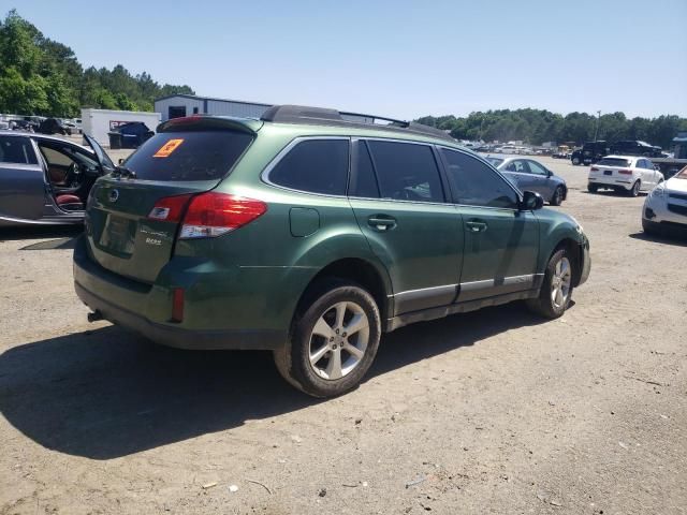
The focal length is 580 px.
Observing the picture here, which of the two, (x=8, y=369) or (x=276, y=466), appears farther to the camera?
(x=8, y=369)

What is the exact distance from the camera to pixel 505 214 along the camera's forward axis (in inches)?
205

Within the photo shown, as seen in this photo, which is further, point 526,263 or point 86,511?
point 526,263

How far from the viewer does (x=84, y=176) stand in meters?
9.56

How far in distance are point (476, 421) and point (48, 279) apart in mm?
5115

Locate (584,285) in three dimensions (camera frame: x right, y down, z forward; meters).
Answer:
(3.22, 0.38, 7.78)

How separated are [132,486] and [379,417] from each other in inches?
60.6

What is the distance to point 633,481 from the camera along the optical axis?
10.4 ft

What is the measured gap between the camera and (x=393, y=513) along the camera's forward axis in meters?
2.77

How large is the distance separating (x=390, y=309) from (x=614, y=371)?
6.70ft

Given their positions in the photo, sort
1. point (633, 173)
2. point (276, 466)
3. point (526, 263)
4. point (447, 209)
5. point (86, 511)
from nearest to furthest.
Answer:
point (86, 511), point (276, 466), point (447, 209), point (526, 263), point (633, 173)

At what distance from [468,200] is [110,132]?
40.9 metres

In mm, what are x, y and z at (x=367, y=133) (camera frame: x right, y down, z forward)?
(177, -908, 4270)

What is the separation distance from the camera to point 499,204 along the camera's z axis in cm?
523

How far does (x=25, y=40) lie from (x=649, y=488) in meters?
79.6

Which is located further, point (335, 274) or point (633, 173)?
point (633, 173)

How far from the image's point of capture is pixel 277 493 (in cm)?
287

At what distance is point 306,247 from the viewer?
356 centimetres

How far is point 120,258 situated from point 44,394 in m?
1.02

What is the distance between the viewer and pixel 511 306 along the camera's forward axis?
6.59 metres

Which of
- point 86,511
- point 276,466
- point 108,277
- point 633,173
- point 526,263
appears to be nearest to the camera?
point 86,511

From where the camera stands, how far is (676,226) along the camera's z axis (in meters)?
11.9

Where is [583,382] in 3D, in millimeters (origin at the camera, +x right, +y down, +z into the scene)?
(1855, 967, 4508)
